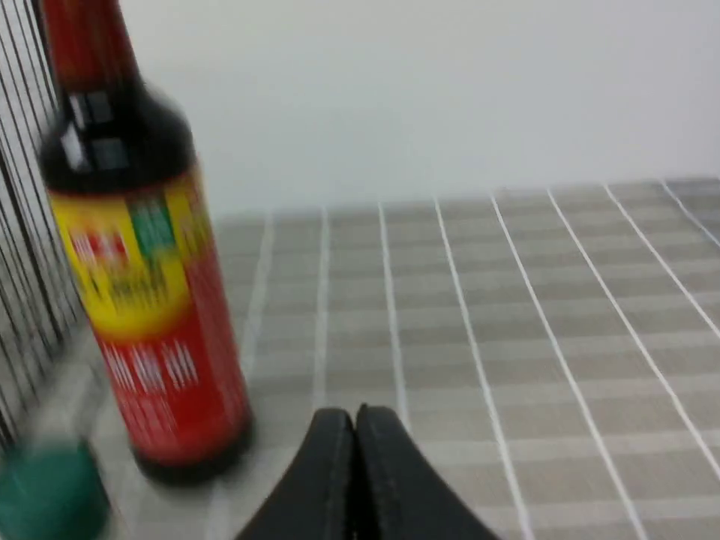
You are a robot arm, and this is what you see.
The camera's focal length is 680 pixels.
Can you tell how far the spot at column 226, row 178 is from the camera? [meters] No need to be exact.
Around 0.59 m.
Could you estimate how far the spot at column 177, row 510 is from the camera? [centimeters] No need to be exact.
About 33 cm from the camera.
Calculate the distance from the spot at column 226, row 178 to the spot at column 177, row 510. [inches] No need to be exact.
~13 in
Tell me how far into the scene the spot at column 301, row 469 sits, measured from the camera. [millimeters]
Maybe 92 mm.
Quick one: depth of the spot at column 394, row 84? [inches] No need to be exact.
About 22 in from the camera.
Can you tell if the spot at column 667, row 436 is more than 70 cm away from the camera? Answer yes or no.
No.
